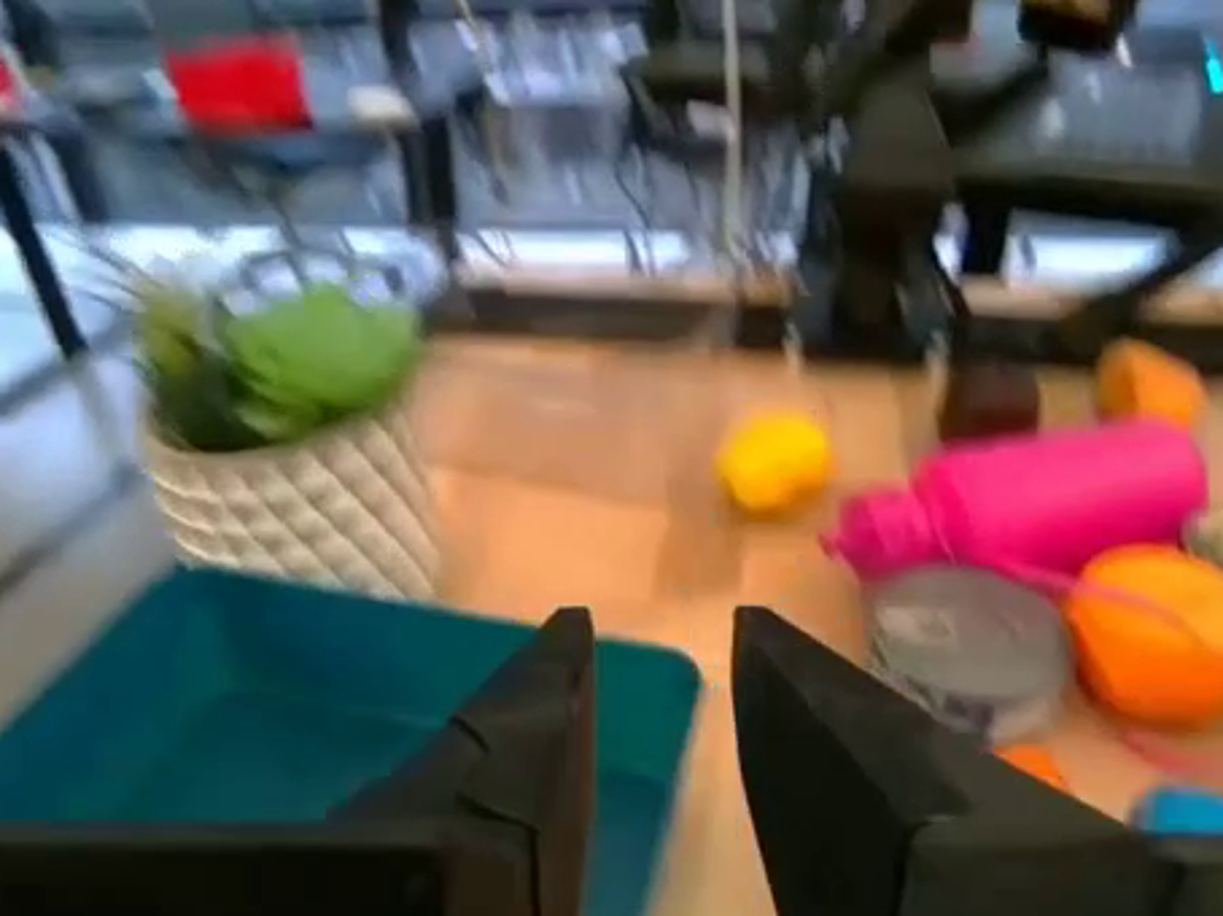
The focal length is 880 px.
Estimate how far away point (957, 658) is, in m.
0.375
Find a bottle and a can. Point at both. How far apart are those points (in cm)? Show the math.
Bottle: pixel (1014, 507), depth ~ 42.4 cm
Can: pixel (968, 631), depth ~ 38.8 cm
Offset in the image plane ~ 6.7 cm
Depth offset = 42.4 - 38.8 = 3.6 cm
Straight-line distance = sqrt(offset in the image plane**2 + depth offset**2) = sqrt(6.7**2 + 3.6**2) = 7.6 cm
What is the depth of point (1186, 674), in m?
0.361
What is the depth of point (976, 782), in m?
0.063
